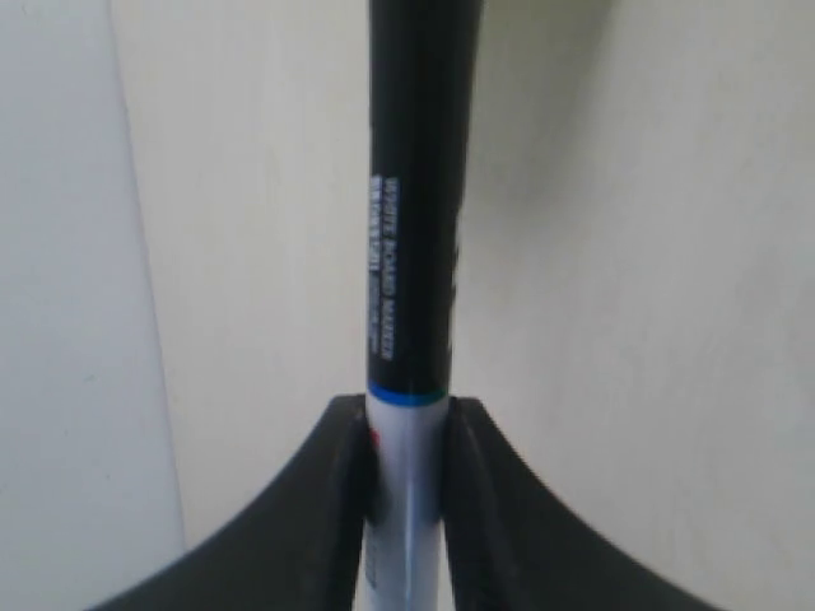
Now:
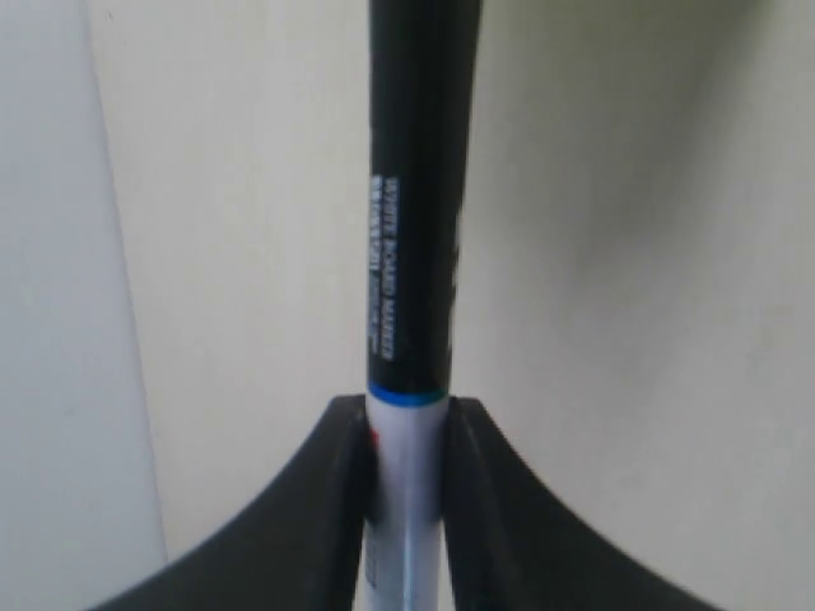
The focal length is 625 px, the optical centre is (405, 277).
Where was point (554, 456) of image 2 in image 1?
[539, 293]
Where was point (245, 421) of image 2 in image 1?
[254, 353]
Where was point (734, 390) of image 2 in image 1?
[701, 162]
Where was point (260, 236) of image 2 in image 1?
[260, 150]
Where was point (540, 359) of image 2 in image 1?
[520, 193]
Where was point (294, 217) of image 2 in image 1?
[290, 119]
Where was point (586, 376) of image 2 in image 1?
[563, 196]
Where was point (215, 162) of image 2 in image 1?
[218, 87]
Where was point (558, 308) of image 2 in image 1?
[533, 132]
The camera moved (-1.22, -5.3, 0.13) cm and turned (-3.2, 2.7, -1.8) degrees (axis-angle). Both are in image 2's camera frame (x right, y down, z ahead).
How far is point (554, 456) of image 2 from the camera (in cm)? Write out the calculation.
Match in image 1: (539, 293)
Lens distortion: small
Without the rotation = (539, 293) rotated by (3.2, -2.7, 1.8) degrees = (508, 262)
Shift in y = 262 - 456 = -194 px
Pixels from centre = 262 - 277 = -15 px
Depth = (focal length * move down - pixels from centre * move ahead) / shift = (625 * (-5.3) - (-15) * 0.13) / (-194) = (-3312.5 - (-1.95)) / (-194) = -3310.55 / (-194) = 17.1 cm
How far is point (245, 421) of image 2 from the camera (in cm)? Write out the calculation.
Match in image 1: (254, 353)
Lens distortion: small
Without the rotation = (254, 353) rotated by (3.2, -2.7, 1.8) degrees = (221, 313)
Shift in y = 313 - 421 = -108 px
Pixels from centre = 313 - 277 = 36 px
Depth = (focal length * move down - pixels from centre * move ahead) / shift = (625 * (-5.3) - 36 * 0.13) / (-108) = (-3312.5 - 4.68) / (-108) = -3317.18 / (-108) = 30.7 cm
